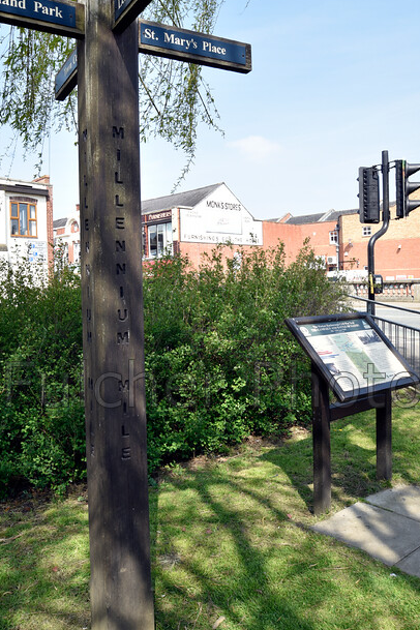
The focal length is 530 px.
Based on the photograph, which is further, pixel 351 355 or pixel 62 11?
pixel 351 355

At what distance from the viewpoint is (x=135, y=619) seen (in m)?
2.60

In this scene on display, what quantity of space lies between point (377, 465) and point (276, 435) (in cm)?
174

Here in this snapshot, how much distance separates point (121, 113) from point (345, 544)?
10.4 ft

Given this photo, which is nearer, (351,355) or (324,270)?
(351,355)

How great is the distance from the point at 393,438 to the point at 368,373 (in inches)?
85.6

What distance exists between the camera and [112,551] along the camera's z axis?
249 centimetres

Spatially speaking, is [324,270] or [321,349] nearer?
[321,349]

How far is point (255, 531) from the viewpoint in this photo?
3999 millimetres

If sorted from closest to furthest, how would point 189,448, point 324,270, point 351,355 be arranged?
1. point 351,355
2. point 189,448
3. point 324,270

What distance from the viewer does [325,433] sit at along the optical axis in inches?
163

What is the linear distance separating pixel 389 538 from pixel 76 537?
87.5 inches

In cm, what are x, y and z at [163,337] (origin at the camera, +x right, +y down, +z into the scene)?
(-50, 24, 566)

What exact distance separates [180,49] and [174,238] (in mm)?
49653

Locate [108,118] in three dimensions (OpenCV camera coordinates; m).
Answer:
(-0.48, -0.92, 2.38)

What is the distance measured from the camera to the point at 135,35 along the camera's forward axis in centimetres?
244

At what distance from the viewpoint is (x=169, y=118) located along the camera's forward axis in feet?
13.2

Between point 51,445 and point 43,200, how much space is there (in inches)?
1218

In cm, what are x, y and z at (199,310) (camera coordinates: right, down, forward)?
(-13, -5, 602)

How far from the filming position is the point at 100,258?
2416 millimetres

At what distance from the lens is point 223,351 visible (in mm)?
5874

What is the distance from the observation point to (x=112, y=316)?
2456mm

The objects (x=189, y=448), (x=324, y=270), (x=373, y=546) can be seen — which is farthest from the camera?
(x=324, y=270)
